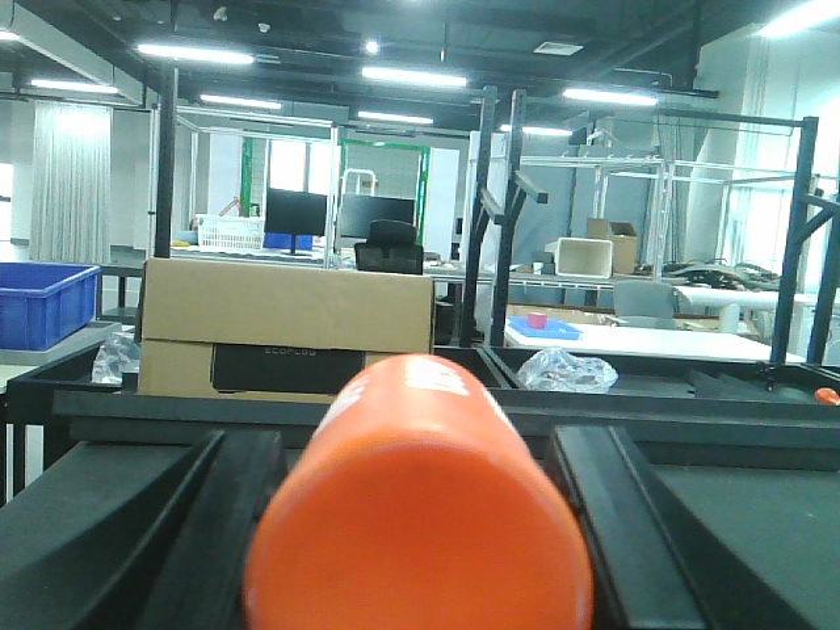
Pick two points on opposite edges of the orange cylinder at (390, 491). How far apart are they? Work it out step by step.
Actual span ≈ 3.6 cm
Edges: (277, 491), (558, 491)
Span in pixels = 558 − 277 = 281 px
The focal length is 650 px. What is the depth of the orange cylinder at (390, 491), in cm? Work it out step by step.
Distance from the camera = focal length × actual span ÷ span in pixels = 650 × 3.6 ÷ 281 = 8.3 cm
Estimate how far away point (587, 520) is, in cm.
8.5
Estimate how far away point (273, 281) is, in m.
1.02
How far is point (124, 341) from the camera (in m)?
1.43
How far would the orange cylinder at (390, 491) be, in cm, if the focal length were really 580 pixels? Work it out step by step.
Distance from the camera = focal length × actual span ÷ span in pixels = 580 × 3.6 ÷ 281 = 7.4 cm
